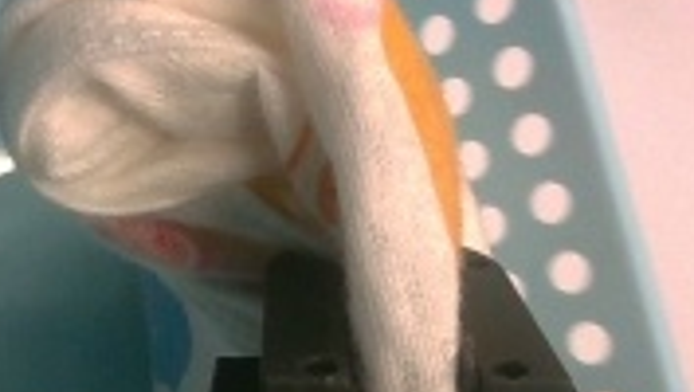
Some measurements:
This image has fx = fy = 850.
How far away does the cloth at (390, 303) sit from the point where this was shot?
Roughly 3.3 inches.
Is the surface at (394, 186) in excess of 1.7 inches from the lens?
Yes.
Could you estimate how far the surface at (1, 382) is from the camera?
Roughly 6.2 inches.
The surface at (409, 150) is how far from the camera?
Roughly 3.4 inches.
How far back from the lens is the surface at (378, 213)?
Roughly 3.3 inches.
